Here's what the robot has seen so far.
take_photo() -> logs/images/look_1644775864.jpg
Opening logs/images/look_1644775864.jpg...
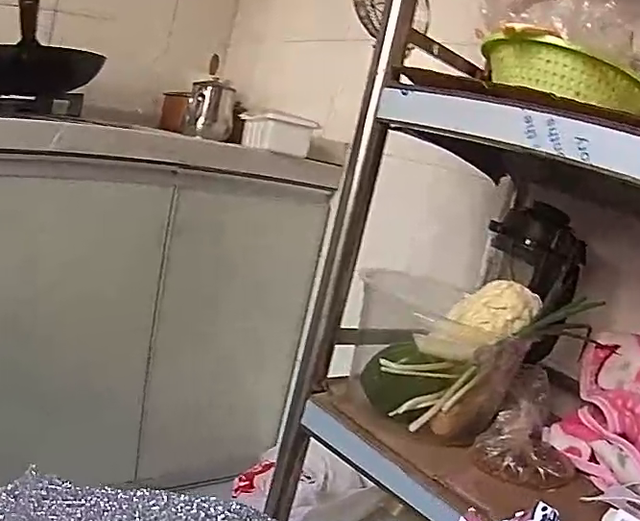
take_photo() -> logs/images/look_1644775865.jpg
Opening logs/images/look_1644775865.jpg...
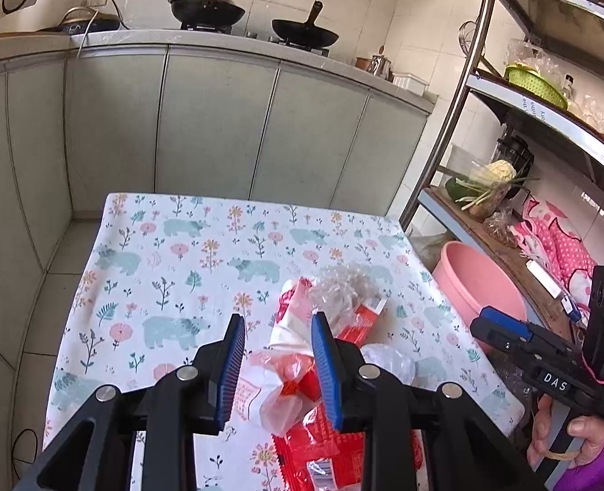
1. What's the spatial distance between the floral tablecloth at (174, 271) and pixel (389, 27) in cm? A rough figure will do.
190
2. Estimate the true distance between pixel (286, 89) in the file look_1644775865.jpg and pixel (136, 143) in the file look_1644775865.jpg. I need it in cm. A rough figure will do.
59
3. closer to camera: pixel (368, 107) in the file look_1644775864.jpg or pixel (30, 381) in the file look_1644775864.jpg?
pixel (368, 107) in the file look_1644775864.jpg
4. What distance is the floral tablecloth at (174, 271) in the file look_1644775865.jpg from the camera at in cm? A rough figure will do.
29
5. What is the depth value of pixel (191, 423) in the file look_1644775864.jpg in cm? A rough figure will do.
123
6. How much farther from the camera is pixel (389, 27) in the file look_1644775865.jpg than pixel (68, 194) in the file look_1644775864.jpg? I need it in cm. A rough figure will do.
36
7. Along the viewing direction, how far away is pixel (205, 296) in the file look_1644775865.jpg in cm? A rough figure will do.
28
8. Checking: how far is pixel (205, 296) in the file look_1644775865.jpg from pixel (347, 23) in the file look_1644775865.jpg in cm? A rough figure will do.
173
